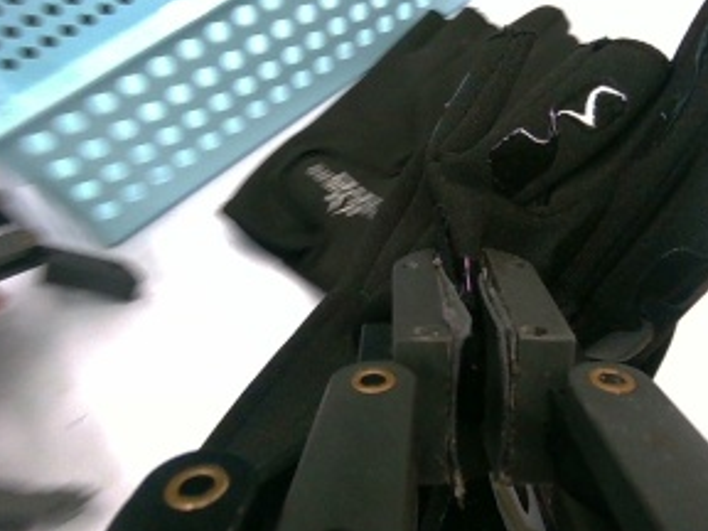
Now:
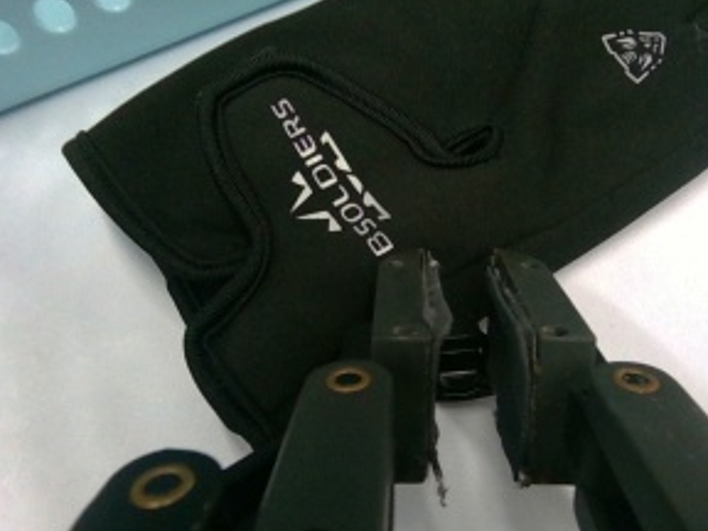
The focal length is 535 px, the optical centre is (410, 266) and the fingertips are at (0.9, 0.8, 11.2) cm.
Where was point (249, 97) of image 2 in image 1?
[297, 167]
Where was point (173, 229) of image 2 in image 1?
[276, 235]
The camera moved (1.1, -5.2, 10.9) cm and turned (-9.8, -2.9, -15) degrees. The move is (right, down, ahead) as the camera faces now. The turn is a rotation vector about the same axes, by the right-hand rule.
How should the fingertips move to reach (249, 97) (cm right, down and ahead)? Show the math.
Match in image 1: (297, 167)
Lens distortion: small
Corrected for the turn = (297, 167) rotated by (9.8, 2.9, 15) degrees = (363, 46)
Parallax in x = 363 − 249 = 114 px
Pixels from centre = 363 − 410 = -47 px
Depth = (focal length × move right − pixels from centre × move ahead) ÷ parallax = (535 × 1.1 − (-47) × 10.9) ÷ 114 = (588.5 − (-512.3)) ÷ 114 = 1100.8 ÷ 114 = 9.7 cm
Right of the camera = (x − centre x) × depth ÷ focal length = (249 − 410) × 9.7 ÷ 535 = -2.9 cm
Down from the camera = (y − centre y) × depth ÷ focal length = (97 − 266) × 9.7 ÷ 535 = -3.1 cm
Offset = (right, down, depth) − fingertips = (-2.9, -3.1, 9.7) − (0.9, 0.8, 11.2) = (-3.8, -3.9, -1.5) cm
Between the fingers? no
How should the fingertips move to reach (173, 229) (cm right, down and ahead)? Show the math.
Match in image 1: (276, 235)
Lens distortion: small
Corrected for the turn = (276, 235) rotated by (9.8, 2.9, 15) degrees = (325, 112)
Parallax in x = 325 − 173 = 152 px
Pixels from centre = 325 − 410 = -85 px
Depth = (focal length × move right − pixels from centre × move ahead) ÷ parallax = (535 × 1.1 − (-85) × 10.9) ÷ 152 = (588.5 − (-926.5)) ÷ 152 = 1515 ÷ 152 = 10.0 cm
Right of the camera = (x − centre x) × depth ÷ focal length = (173 − 410) × 10.0 ÷ 535 = -4.4 cm
Down from the camera = (y − centre y) × depth ÷ focal length = (229 − 266) × 10.0 ÷ 535 = -0.7 cm
Offset = (right, down, depth) − fingertips = (-4.4, -0.7, 10.0) − (0.9, 0.8, 11.2) = (-5.3, -1.5, -1.2) cm
Between the fingers? no
